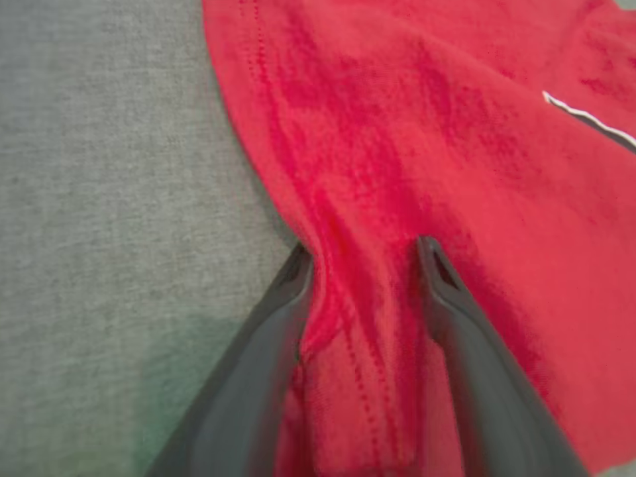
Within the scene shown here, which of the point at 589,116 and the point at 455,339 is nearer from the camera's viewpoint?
the point at 455,339

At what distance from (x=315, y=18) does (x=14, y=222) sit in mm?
109

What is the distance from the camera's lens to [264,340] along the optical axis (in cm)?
7.1

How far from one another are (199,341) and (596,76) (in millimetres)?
202

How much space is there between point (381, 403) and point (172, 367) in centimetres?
5.3

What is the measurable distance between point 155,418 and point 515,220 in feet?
0.380

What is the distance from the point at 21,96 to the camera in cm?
9.7

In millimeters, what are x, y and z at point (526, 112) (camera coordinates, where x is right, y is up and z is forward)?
(73, 44, 104)

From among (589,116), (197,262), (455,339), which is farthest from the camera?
(589,116)

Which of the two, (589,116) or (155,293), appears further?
(589,116)

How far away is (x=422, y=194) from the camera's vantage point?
10.0 centimetres

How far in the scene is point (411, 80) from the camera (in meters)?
0.108

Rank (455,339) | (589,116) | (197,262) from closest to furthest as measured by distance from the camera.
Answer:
1. (455,339)
2. (197,262)
3. (589,116)

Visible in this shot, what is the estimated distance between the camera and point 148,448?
7.8 centimetres

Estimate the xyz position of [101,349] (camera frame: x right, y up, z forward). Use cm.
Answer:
(-5.1, -2.6, 8.2)

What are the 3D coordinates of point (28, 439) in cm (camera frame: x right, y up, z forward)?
(-6.4, -4.5, 7.5)

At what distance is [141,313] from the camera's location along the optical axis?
0.085 meters

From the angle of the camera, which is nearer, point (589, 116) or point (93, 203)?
point (93, 203)

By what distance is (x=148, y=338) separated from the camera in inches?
3.30

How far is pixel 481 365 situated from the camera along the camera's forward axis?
6.3 cm

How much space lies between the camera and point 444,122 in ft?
0.350

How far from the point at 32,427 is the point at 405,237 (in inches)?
4.04
